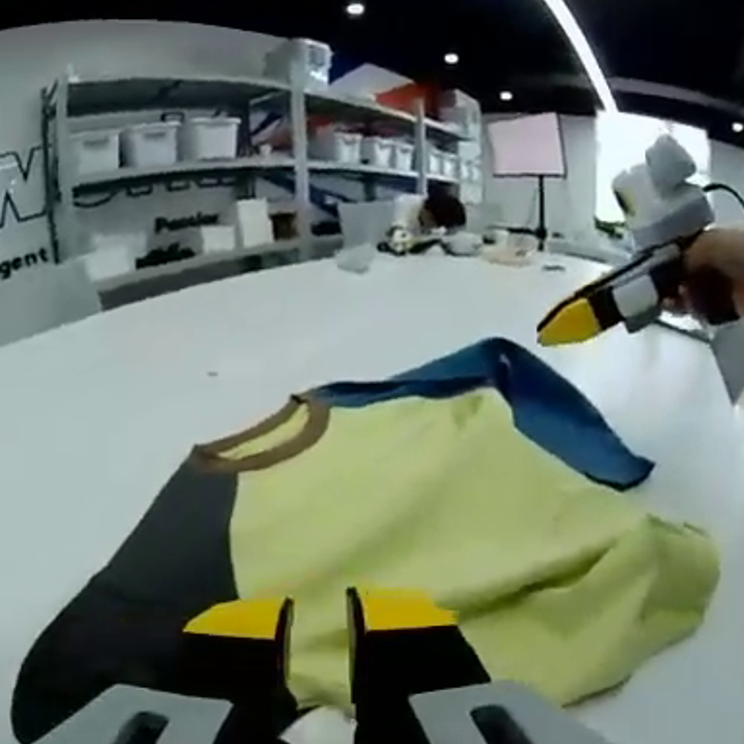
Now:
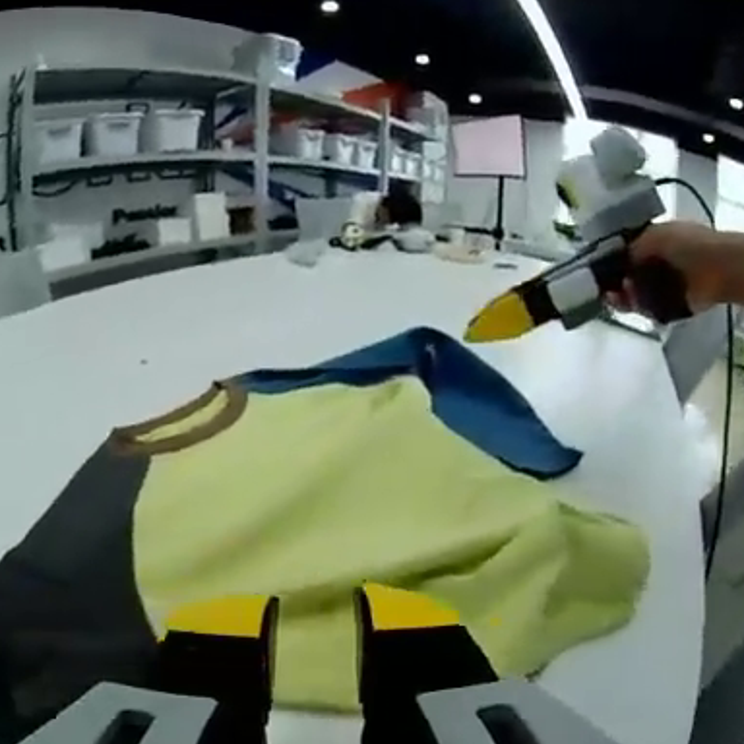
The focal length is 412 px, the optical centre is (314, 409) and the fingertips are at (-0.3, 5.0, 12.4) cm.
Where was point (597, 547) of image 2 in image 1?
[680, 558]
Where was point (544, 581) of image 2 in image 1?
[637, 593]
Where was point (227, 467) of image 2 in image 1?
[317, 484]
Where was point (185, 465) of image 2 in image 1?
[273, 483]
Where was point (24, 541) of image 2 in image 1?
[110, 564]
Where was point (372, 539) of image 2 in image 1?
[471, 554]
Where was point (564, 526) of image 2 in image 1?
[654, 538]
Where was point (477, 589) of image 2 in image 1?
[573, 602]
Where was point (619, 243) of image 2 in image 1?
[674, 251]
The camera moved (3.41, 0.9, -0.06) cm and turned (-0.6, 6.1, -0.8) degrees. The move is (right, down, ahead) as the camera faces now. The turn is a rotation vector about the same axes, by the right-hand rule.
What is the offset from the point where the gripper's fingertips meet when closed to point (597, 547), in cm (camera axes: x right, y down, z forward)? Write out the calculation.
Same point in image 1: (680, 558)
Lens distortion: too large to triangulate
Estimated depth ≈ 16.7 cm
Right of the camera ≈ 14.7 cm
Down from the camera ≈ 7.1 cm
From the fingertips = (right, down, depth) - fingertips = (14.7, 7.1, 16.7) - (-0.3, 5.0, 12.4) = (15.0, 2.1, 4.3) cm
Between the fingers? no
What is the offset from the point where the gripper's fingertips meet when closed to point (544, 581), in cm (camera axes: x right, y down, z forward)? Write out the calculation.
Same point in image 1: (637, 593)
Lens distortion: too large to triangulate
Estimated depth ≈ 16.3 cm
Right of the camera ≈ 11.1 cm
Down from the camera ≈ 8.3 cm
From the fingertips = (right, down, depth) - fingertips = (11.1, 8.3, 16.3) - (-0.3, 5.0, 12.4) = (11.4, 3.3, 3.9) cm
Between the fingers? no
